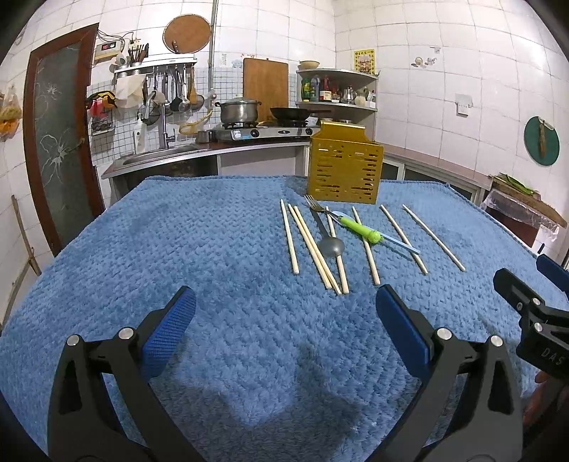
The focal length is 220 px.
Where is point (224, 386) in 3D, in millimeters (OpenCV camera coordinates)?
(-46, 122, 131)

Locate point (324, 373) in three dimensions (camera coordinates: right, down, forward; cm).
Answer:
(3.2, 11.7, 14.5)

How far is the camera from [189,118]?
1.350 metres

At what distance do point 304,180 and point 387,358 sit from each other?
0.482 metres

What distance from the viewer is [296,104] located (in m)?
1.823

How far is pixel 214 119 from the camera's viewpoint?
1.478 m

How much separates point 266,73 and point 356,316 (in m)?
1.919

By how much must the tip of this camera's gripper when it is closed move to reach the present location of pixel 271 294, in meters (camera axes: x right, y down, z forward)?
(-0.013, 0.037, 0.094)

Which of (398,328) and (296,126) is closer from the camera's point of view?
(398,328)

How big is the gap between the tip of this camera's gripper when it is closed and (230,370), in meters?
0.092

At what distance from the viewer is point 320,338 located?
177 millimetres

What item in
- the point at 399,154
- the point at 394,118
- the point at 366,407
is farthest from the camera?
the point at 394,118

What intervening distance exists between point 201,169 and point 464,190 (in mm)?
1478

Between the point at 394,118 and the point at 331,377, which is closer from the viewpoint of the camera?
the point at 331,377

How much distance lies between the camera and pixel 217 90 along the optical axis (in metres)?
1.384

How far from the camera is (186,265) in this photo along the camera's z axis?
0.844 ft

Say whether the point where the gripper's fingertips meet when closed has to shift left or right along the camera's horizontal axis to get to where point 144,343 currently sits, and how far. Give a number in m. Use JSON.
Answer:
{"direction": "left", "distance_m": 0.050}

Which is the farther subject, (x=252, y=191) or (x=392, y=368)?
(x=252, y=191)

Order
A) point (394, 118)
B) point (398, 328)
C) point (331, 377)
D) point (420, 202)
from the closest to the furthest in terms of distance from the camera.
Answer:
1. point (398, 328)
2. point (331, 377)
3. point (420, 202)
4. point (394, 118)

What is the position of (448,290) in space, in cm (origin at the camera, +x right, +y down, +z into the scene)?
(21.5, 8.3, 21.9)

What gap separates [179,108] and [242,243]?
4.505 ft

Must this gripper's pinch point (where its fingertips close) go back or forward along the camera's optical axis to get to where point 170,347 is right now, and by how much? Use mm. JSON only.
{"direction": "back", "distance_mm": 56}

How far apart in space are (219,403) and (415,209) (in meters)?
0.499

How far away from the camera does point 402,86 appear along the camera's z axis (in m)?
1.396

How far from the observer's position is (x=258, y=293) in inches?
8.87

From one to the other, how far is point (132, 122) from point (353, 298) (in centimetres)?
166.3

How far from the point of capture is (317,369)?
5.87 inches
